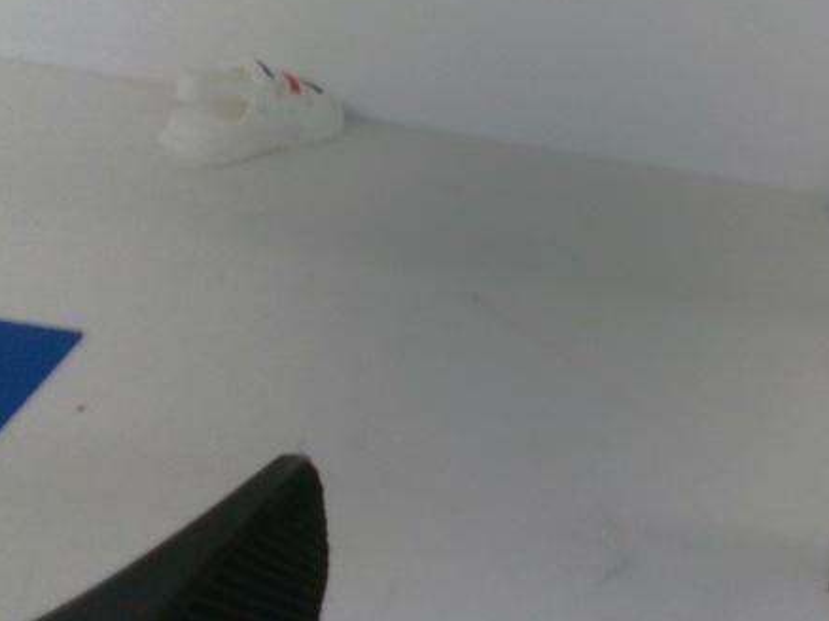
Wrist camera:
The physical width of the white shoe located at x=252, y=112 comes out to six centimetres.
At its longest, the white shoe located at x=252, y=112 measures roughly ten centimetres.
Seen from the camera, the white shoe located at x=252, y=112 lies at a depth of fifty-three centimetres.
